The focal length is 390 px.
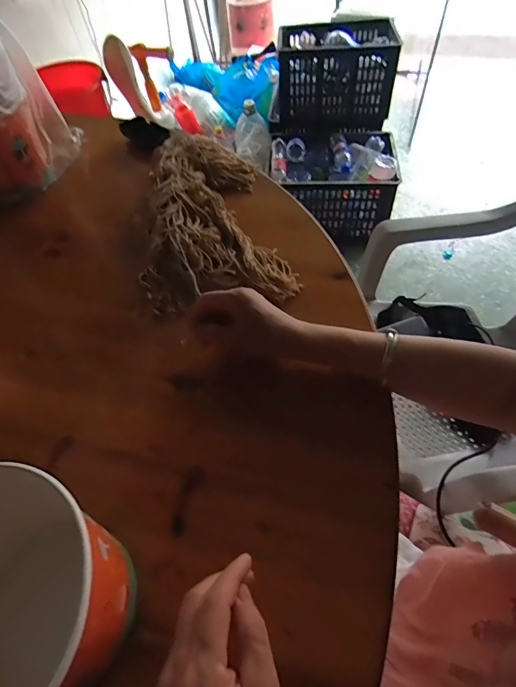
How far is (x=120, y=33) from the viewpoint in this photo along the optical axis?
5.955 ft

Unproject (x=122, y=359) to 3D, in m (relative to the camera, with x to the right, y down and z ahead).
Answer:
(-0.164, 0.019, 0.474)

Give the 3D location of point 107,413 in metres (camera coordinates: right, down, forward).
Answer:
(-0.166, 0.077, 0.432)

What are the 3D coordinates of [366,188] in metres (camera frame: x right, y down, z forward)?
(0.394, -0.564, 1.427)

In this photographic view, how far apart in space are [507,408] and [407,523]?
0.301m

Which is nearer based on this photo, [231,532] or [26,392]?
[231,532]

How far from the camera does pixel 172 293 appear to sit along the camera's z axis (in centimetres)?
50.0

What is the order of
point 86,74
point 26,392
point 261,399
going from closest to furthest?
point 261,399 → point 26,392 → point 86,74

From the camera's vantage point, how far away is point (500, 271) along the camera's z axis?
147.9cm

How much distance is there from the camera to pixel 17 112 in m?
0.580

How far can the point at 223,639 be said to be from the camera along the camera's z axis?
0.752ft

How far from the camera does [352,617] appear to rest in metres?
0.318

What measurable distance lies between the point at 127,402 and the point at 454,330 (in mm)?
741

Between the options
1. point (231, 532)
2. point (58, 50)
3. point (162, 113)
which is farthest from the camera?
point (58, 50)

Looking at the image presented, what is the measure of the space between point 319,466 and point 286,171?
53.08 inches

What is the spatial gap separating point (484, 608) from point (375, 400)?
195mm

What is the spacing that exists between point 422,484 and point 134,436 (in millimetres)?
511

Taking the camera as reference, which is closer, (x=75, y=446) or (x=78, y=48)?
(x=75, y=446)

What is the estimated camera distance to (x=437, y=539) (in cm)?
56.9

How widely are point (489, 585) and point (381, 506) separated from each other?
0.110 m

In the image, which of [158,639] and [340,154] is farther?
[340,154]

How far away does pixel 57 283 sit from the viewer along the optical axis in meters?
0.565

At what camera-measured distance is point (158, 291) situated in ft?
1.643
